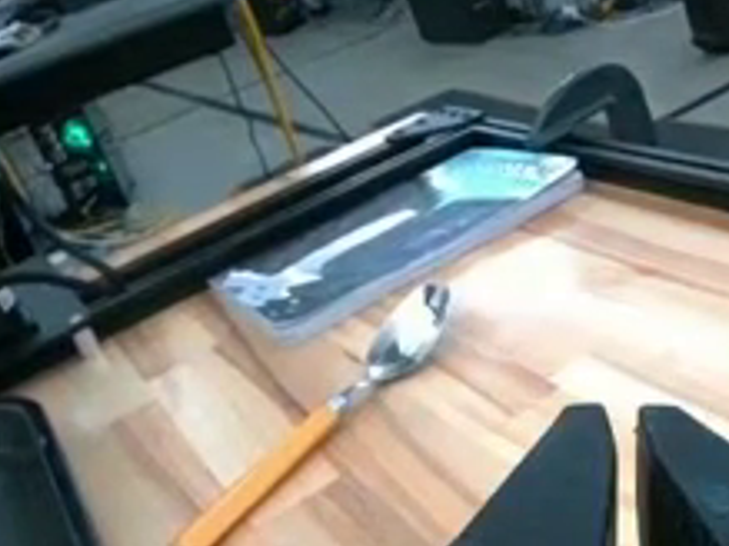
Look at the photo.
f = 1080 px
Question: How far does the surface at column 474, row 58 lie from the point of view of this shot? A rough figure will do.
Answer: 467 cm

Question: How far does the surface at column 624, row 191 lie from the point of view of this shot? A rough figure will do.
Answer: 63 cm

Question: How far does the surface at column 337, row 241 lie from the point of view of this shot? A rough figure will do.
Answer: 73 cm

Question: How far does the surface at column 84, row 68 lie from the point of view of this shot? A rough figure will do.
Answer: 114 cm

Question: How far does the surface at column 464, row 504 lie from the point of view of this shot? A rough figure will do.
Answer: 41 cm

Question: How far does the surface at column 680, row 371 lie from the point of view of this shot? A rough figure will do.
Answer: 44 cm

